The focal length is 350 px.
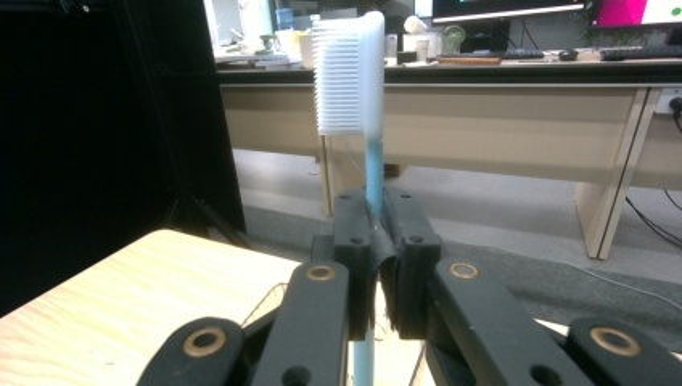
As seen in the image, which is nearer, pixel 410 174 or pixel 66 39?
pixel 66 39

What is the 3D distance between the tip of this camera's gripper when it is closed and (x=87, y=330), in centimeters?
41.5

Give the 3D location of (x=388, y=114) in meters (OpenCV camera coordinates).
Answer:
(0.213, -0.345, 1.554)

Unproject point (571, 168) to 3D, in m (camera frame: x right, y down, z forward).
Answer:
(0.873, -0.093, 1.310)

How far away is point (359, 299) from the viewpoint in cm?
8.0

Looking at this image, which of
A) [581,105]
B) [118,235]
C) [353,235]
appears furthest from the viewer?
[118,235]

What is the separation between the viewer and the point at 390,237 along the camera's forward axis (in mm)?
89

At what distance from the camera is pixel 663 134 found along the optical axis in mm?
1126

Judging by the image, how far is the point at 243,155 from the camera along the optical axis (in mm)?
3039

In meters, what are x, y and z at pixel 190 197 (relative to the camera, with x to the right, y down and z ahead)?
(-0.625, 0.018, 1.457)

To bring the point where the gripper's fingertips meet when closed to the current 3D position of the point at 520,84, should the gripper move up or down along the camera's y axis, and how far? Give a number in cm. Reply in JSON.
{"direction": "up", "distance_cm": 27.0}

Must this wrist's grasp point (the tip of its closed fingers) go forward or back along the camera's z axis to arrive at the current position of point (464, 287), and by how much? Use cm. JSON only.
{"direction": "back", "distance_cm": 4.6}

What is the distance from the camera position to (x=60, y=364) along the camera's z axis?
340 mm

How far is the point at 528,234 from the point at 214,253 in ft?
5.095

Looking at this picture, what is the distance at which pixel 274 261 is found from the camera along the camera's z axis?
1.533 ft

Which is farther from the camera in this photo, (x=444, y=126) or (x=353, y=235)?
(x=444, y=126)

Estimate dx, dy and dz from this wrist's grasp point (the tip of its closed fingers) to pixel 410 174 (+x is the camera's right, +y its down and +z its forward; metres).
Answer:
(0.466, -0.129, 2.249)

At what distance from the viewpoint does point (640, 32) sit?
140.4 cm

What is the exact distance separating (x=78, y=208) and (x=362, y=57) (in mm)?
1414

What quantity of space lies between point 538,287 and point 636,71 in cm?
84.7

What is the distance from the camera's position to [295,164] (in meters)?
2.738

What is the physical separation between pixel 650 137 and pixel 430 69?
0.839 meters

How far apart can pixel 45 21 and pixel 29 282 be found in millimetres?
793

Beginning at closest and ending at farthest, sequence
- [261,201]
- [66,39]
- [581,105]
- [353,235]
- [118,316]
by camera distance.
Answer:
1. [353,235]
2. [118,316]
3. [66,39]
4. [581,105]
5. [261,201]

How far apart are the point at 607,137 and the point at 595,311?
1.984 feet

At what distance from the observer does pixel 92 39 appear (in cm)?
114.3
